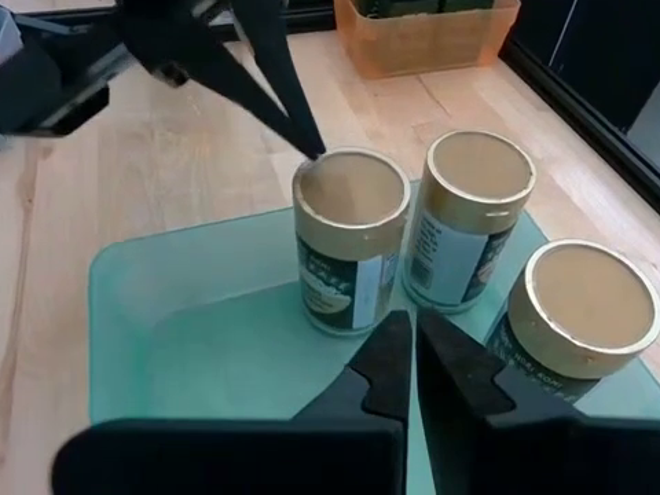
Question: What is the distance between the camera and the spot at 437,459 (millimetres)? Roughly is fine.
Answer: 79 mm.

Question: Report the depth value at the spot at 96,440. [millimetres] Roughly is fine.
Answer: 37 mm.

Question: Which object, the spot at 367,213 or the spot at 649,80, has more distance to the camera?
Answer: The spot at 649,80.

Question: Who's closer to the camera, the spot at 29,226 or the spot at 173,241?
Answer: The spot at 173,241.

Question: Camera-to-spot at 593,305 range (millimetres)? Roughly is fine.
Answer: 176 mm.

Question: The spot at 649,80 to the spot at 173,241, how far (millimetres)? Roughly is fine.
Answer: 1877 mm.

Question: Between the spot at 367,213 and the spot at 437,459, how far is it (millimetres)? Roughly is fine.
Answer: 141 mm.

